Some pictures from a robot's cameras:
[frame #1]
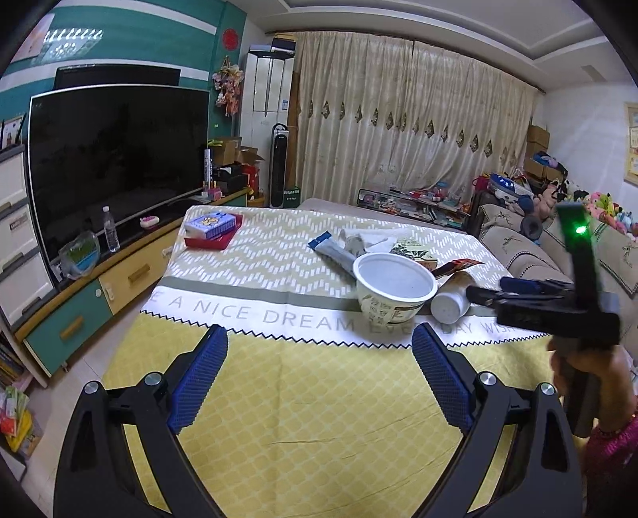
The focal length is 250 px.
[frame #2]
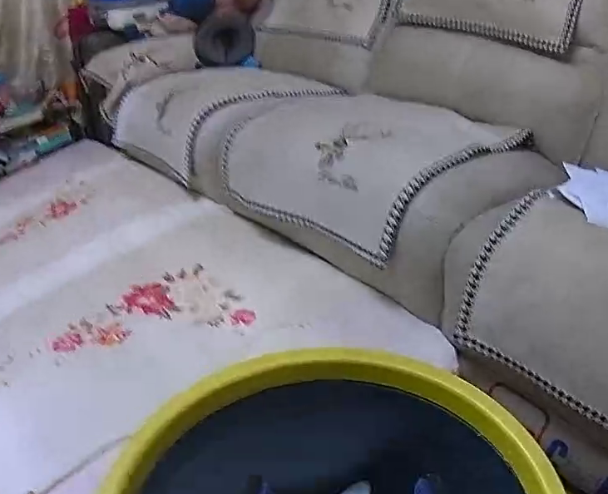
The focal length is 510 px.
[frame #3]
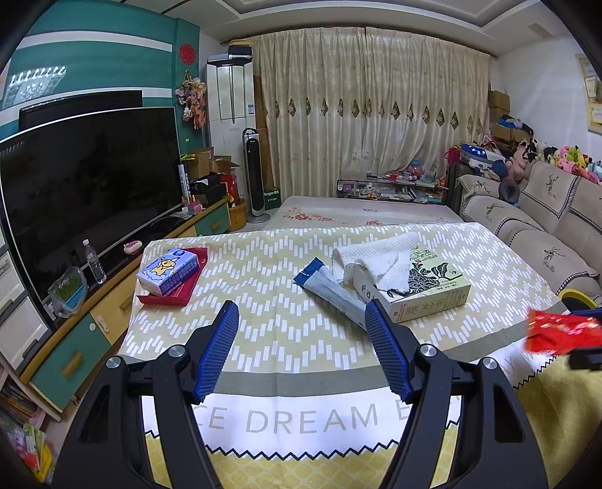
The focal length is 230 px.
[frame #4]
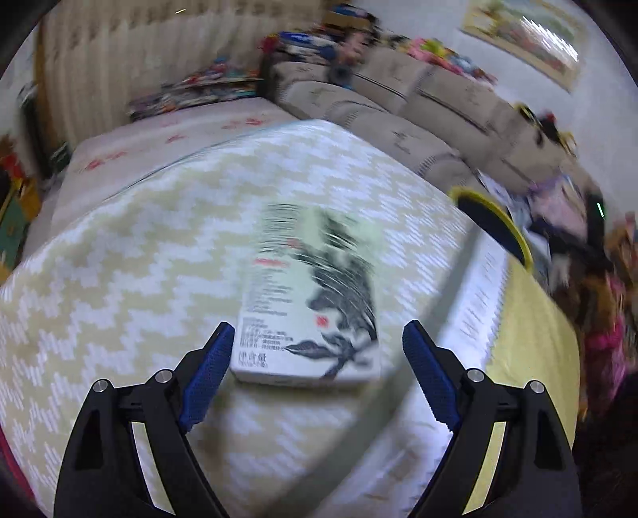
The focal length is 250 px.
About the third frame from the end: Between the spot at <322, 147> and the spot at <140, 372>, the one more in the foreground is the spot at <140, 372>.
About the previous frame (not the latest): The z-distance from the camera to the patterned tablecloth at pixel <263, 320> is 0.220 m.
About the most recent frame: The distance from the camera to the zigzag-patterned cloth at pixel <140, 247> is 0.139 m.
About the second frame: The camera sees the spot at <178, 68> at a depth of 1.814 m.
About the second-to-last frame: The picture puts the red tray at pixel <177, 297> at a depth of 0.234 m.
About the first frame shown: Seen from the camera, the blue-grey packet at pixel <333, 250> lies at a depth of 0.339 m.
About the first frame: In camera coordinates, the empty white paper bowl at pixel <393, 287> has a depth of 0.277 m.
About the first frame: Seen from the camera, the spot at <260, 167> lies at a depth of 2.268 m.
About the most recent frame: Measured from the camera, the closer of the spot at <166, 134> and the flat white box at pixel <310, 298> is the flat white box at pixel <310, 298>.
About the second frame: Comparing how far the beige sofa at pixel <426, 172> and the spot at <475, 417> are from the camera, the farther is the beige sofa at pixel <426, 172>.
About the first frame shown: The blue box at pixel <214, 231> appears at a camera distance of 0.357 m.
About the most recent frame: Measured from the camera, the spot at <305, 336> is 0.115 m away.
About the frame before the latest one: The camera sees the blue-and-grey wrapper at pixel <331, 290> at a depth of 0.229 m.
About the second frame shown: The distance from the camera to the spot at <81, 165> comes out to 1.890 m.
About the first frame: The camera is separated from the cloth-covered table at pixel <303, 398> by 0.168 m.
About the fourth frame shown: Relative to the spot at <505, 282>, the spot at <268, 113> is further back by 1.391 m.
